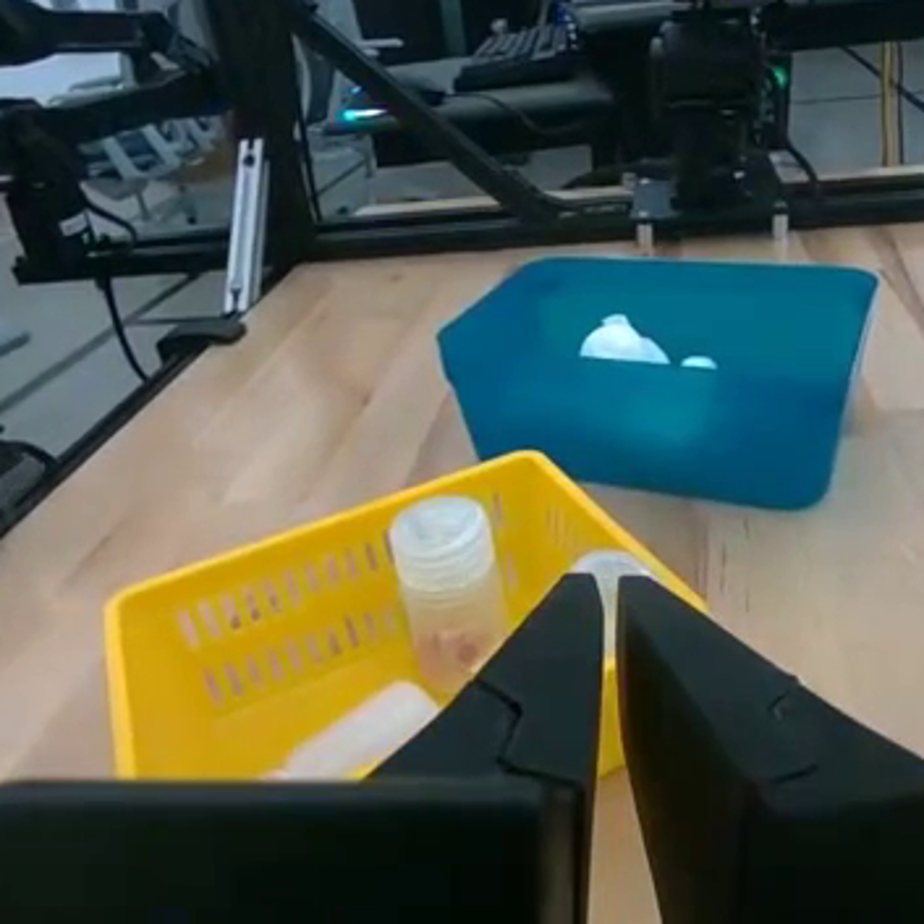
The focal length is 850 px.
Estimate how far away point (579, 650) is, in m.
0.081
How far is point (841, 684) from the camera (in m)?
0.278
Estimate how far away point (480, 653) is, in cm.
27.3
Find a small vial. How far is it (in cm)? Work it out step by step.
Position in the image: (443, 530)
Endpoints: (405, 603), (500, 584)
Apparent span = sqrt((500 - 405)**2 + (603 - 584)**2) = 97 px
True span ~ 3.0 cm
Distance from the camera = focal length * true span / apparent span = 850 * 3.0 / 97 = 26.3 cm
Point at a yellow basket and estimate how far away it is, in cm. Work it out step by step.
Position in the image: (257, 639)
Endpoints: (348, 513), (406, 678)
Apparent span = sqrt((406 - 348)**2 + (678 - 513)**2) = 175 px
True span ~ 6.4 cm
Distance from the camera = focal length * true span / apparent span = 850 * 6.4 / 175 = 31.1 cm
